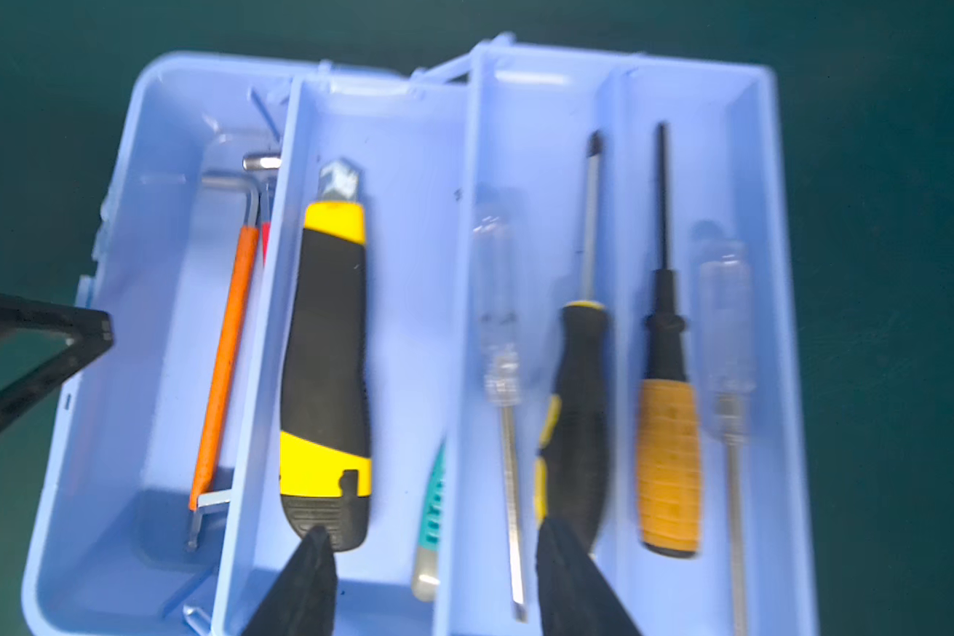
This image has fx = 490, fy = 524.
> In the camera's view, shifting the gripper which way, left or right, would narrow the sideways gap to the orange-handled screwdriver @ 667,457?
right
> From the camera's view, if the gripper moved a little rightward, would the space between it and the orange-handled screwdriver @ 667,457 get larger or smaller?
smaller
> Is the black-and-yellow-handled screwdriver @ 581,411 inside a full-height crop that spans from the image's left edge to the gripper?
no
